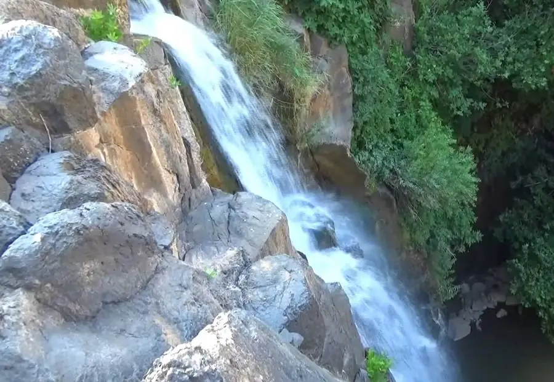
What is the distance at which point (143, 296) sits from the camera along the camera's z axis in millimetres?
2053

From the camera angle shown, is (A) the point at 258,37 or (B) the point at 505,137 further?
(B) the point at 505,137

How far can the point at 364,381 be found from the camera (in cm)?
374

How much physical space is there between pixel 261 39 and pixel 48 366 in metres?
4.00

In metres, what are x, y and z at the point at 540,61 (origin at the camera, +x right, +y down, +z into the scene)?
(3.29, -1.61, 7.12)

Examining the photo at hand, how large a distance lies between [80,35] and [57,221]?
5.01ft

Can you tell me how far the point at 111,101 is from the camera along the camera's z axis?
2.88 m

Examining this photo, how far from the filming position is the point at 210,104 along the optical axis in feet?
15.1

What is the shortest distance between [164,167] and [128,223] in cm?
126

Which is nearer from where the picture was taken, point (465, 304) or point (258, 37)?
point (258, 37)

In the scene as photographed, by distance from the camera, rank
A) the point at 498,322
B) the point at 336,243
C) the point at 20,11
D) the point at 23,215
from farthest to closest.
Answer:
the point at 498,322 → the point at 336,243 → the point at 20,11 → the point at 23,215

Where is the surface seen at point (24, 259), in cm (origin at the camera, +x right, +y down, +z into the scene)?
(-79, 21, 179)

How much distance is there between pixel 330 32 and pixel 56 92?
4049 millimetres

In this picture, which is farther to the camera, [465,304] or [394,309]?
[465,304]

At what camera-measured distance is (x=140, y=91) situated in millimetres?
3068

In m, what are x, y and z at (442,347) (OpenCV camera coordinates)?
(1.91, 1.80, 6.58)

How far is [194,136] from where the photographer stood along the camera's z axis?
12.8 feet

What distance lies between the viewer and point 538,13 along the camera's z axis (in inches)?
284

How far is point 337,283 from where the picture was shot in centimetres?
392

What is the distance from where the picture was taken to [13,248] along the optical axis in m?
1.80

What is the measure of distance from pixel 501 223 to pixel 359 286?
13.6ft

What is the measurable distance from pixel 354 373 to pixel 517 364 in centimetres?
462

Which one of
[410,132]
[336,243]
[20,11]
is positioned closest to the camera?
[20,11]
